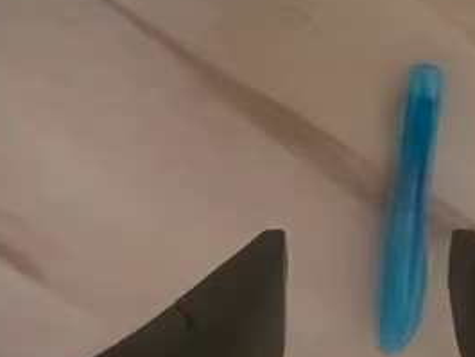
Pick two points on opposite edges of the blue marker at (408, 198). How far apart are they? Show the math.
Physical size ≈ 9.1 cm
Endpoints: (395, 353), (420, 63)
Apparent size = √((420 − 395)² + (353 − 63)²) = 291 px
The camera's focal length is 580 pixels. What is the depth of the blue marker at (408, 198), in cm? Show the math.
Depth = focal length × physical size / apparent size = 580 × 9.1 / 291 = 18.1 cm
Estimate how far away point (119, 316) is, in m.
0.191
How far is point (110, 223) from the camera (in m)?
0.180
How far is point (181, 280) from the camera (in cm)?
18.6
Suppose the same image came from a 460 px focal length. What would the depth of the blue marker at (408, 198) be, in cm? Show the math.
Depth = focal length × physical size / apparent size = 460 × 9.1 / 291 = 14.4 cm
